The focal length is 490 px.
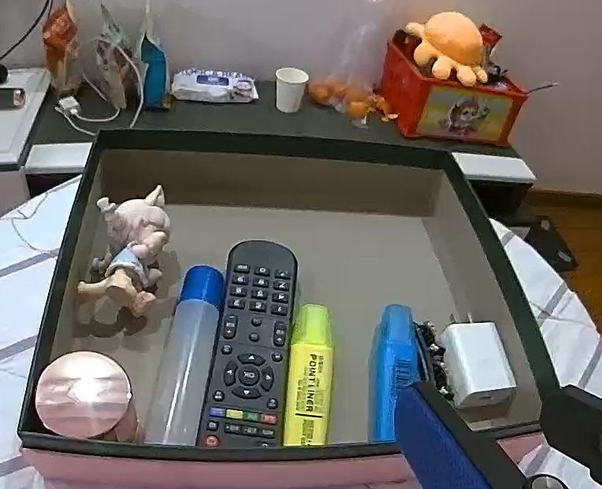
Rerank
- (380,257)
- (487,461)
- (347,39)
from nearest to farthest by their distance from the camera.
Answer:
(487,461)
(380,257)
(347,39)

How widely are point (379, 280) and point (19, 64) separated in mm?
1057

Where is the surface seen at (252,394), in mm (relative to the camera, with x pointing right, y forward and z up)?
(-24, 248, -79)

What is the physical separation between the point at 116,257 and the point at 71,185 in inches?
5.14

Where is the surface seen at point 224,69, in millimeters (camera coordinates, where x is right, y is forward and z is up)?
(-172, 1120, 426)

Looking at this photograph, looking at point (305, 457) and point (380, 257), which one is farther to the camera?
point (380, 257)

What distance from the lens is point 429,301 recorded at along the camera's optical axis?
34.0 cm

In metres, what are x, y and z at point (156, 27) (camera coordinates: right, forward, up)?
(-0.314, 1.007, 0.506)

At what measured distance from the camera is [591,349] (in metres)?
0.34

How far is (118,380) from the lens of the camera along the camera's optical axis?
0.654 ft

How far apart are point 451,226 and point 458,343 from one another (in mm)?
114

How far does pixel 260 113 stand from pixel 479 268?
2.683 feet

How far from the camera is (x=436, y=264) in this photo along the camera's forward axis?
366mm

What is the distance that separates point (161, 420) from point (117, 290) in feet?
0.25

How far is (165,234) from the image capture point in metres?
0.27

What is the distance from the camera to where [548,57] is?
4.168 feet

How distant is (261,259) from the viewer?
1.014ft

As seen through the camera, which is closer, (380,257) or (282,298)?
(282,298)

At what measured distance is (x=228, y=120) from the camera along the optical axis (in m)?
1.02

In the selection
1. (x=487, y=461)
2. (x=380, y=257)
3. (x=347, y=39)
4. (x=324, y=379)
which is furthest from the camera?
(x=347, y=39)

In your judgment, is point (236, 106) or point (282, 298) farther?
point (236, 106)

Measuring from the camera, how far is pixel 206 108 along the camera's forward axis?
1038 millimetres

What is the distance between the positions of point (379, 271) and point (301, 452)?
0.18m
